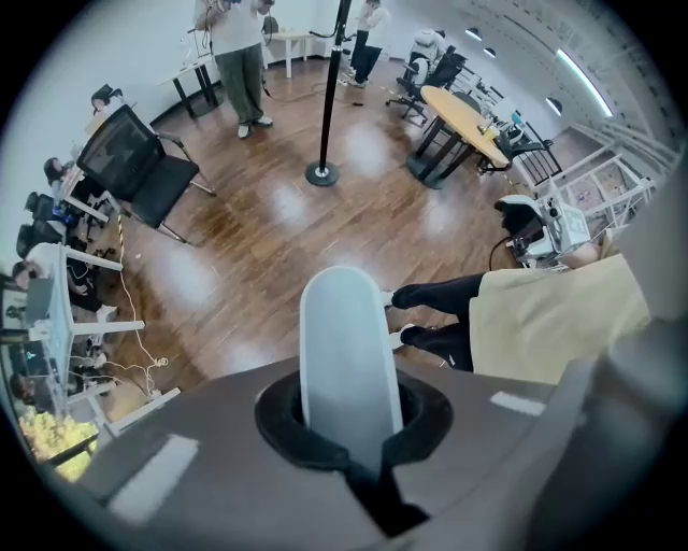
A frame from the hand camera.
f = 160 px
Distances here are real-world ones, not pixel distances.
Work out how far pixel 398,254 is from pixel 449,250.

0.60 m

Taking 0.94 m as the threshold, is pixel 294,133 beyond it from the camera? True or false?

true

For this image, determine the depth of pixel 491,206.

1.78 m

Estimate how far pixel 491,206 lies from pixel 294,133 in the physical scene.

2.71 m

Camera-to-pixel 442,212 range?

1.51 m

